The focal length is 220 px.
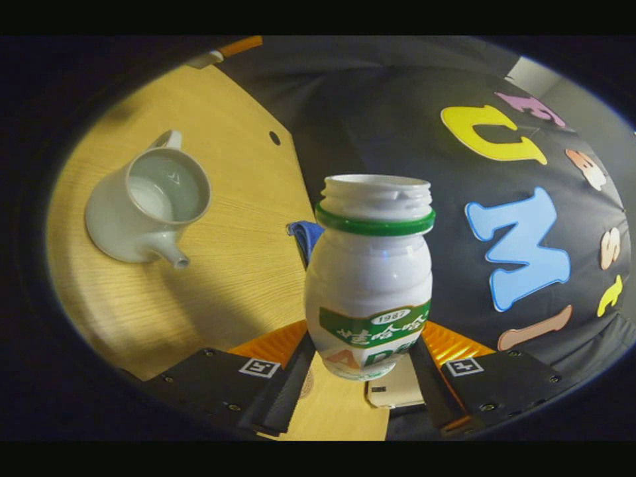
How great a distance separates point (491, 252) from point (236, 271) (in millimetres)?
504

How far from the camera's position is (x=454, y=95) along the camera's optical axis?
0.343m

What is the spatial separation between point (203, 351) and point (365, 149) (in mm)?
526

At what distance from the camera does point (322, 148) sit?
503mm

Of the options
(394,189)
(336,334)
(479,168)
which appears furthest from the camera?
(479,168)

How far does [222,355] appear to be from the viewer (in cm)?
7.9

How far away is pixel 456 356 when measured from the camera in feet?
0.234

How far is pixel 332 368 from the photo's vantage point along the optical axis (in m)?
0.117

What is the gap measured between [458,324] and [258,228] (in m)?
0.517

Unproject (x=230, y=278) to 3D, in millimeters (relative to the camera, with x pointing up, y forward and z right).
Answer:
(-44, 199, -91)

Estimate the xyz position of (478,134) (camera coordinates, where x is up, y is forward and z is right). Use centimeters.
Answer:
(31.4, 36.1, 38.9)

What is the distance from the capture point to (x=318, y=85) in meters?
0.428

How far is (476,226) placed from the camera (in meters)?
0.374

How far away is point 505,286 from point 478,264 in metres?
0.112

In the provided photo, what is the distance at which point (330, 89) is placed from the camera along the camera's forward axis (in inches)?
16.78

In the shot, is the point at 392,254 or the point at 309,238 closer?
the point at 392,254

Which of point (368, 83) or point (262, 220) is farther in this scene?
point (368, 83)

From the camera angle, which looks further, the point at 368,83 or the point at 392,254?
the point at 368,83

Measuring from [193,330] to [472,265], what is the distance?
0.521 metres

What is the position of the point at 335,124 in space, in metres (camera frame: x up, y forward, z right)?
(0.330, 0.471, 0.030)

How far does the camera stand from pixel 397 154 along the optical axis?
1.468 feet

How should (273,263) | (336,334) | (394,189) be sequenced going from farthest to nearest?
(273,263) > (336,334) > (394,189)
